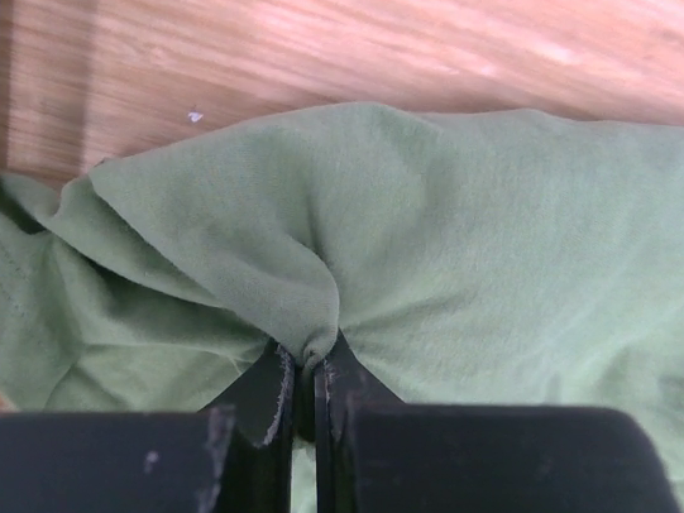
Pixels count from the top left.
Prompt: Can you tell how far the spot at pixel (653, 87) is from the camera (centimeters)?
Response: 18.1 centimeters

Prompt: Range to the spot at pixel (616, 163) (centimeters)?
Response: 16.7 centimeters

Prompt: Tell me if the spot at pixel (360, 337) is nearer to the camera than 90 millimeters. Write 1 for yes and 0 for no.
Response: 0

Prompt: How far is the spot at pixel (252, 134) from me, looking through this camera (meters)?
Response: 0.135 meters

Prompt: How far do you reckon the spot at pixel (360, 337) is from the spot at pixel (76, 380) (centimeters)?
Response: 9.0 centimeters

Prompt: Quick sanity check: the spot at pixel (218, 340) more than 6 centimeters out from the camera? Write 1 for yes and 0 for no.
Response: 1

